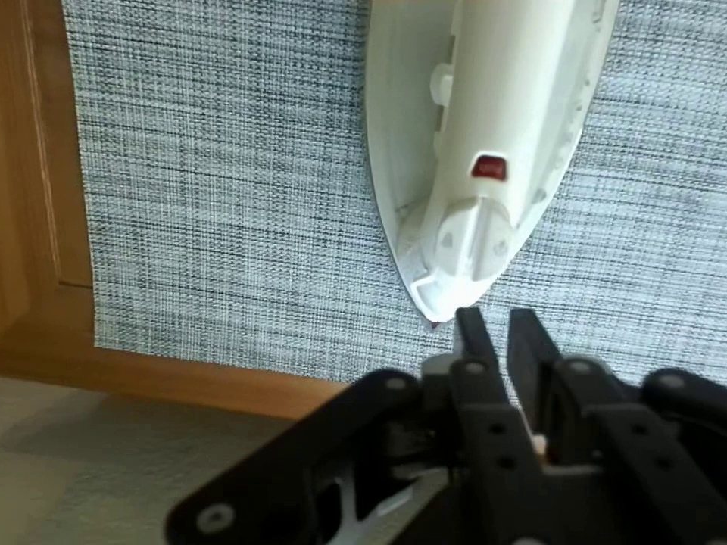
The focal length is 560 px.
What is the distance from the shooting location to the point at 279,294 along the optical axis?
0.350m

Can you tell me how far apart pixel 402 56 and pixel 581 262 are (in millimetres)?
159

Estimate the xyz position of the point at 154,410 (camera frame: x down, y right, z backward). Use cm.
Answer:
(9.9, -14.9, -40.7)

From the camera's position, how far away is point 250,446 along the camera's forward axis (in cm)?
41.0

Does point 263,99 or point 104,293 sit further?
point 104,293

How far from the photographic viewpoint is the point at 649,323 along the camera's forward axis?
32.9 cm

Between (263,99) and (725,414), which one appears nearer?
(725,414)

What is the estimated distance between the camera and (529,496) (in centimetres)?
7.8

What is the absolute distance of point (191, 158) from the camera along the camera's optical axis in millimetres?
323

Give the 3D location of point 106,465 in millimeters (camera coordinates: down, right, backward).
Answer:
(145, -192, -429)

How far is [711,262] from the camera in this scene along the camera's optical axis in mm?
310

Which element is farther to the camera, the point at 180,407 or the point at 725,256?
the point at 180,407

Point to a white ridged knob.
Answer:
(475, 239)

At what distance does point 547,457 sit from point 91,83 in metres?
0.306

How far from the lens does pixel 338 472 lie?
9.8 cm

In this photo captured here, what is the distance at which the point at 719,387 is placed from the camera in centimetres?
11.5

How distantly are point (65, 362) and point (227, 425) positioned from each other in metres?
0.117

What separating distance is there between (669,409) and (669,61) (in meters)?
0.229
